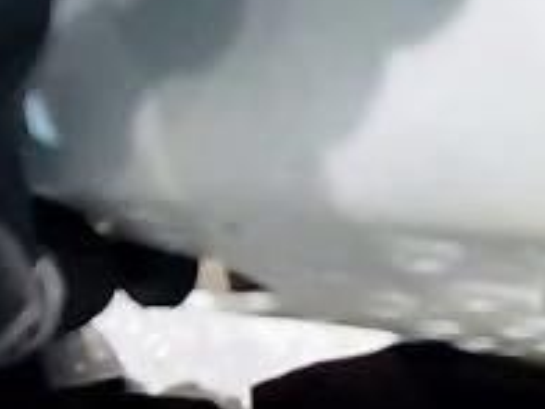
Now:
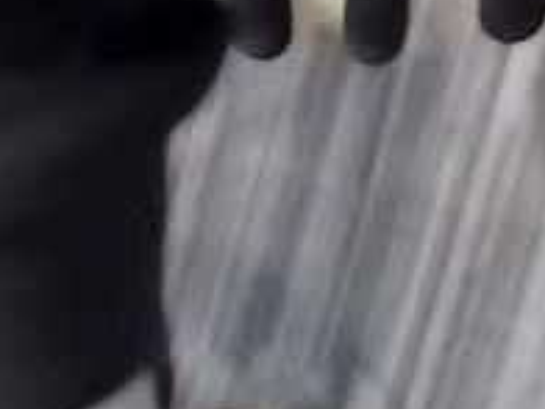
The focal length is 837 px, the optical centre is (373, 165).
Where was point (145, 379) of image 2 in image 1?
on the gripper
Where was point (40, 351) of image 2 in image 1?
on the gripper
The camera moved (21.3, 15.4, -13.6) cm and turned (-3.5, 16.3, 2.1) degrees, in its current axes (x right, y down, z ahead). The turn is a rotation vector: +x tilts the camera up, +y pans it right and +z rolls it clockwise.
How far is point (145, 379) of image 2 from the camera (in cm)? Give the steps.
Same point in image 1: it moves with the camera, so can't triangulate
Estimated depth: about 7.4 cm
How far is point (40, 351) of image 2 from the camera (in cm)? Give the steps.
Same point in image 1: it moves with the camera, so can't triangulate
Estimated depth: about 6.4 cm
